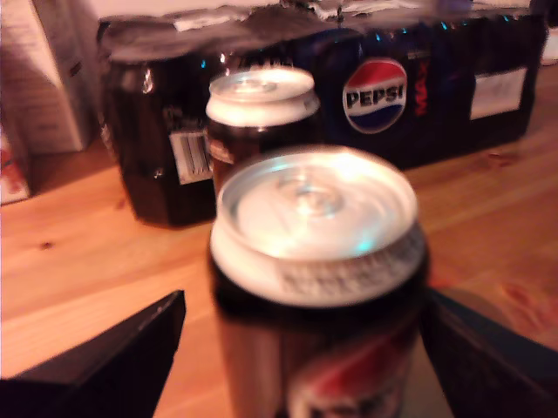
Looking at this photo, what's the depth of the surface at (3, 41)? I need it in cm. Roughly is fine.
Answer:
35
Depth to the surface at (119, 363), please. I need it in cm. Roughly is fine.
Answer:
9
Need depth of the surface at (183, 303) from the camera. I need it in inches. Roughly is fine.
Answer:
5
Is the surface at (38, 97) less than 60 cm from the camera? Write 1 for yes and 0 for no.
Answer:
1
